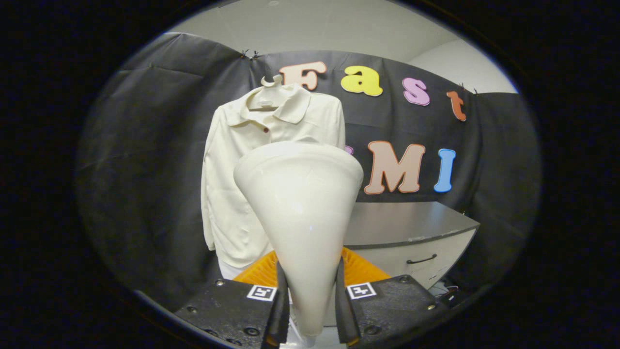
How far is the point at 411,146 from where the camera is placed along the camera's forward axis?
69.5 cm

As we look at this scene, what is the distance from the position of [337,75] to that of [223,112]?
65.4cm

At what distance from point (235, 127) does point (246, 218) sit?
287mm

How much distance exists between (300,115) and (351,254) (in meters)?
0.354

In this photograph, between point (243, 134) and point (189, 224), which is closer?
point (243, 134)

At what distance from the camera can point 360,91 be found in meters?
0.676

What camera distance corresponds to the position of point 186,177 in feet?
1.615

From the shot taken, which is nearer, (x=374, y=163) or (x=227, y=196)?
(x=227, y=196)

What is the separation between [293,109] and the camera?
1.157ft

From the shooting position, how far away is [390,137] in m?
0.703

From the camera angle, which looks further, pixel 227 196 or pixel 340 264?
pixel 227 196

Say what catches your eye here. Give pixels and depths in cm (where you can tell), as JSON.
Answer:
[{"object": "grey tabletop", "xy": [411, 223], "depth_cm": 42.5}, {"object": "dark curved drawer handle", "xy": [422, 260]}, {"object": "white hanger", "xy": [273, 86]}]

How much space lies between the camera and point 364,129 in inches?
27.95

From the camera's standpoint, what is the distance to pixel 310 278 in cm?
8.7

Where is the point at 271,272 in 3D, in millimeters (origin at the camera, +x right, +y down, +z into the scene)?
(-30, 74, 87)

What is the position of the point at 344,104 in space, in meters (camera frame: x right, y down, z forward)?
(0.152, -0.433, 0.699)

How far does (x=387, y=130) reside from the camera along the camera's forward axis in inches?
27.46

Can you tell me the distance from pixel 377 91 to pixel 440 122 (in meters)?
0.451
